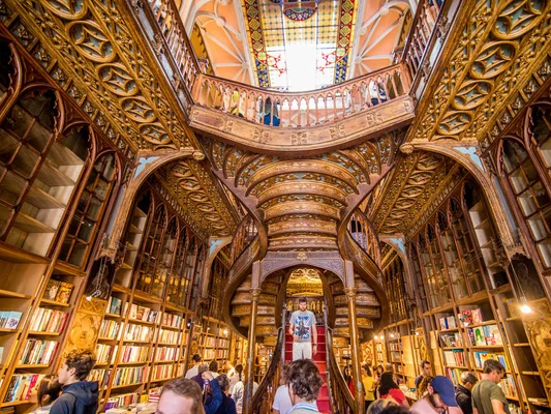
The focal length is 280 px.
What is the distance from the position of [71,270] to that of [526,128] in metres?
5.42

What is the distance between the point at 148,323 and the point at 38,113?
350cm

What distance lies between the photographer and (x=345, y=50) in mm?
7287

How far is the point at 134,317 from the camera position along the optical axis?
455 centimetres

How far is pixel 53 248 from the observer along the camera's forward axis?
3.08 meters

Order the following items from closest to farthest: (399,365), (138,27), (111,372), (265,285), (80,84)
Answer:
(138,27) < (80,84) < (111,372) < (265,285) < (399,365)

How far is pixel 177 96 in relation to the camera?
3548 millimetres

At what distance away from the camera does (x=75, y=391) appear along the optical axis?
164cm

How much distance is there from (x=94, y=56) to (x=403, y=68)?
391cm

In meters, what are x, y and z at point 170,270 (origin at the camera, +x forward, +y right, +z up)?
(5.60, -2.06, -1.25)

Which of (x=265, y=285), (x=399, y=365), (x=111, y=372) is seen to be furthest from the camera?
(x=399, y=365)

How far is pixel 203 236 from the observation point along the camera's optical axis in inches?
288

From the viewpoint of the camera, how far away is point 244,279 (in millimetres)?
5517

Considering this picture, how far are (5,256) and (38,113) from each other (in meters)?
1.48

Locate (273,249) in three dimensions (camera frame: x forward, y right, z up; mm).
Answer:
(5248, -31, -802)

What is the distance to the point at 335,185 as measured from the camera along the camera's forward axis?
4403 mm

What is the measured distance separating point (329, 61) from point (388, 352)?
8.47 m

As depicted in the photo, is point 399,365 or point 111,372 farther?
point 399,365

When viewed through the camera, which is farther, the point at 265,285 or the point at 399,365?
the point at 399,365

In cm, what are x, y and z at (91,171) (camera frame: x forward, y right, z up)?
(366, -233, 45)

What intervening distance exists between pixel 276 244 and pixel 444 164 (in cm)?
318

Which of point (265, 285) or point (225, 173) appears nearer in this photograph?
point (225, 173)

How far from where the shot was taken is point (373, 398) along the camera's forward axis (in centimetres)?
466
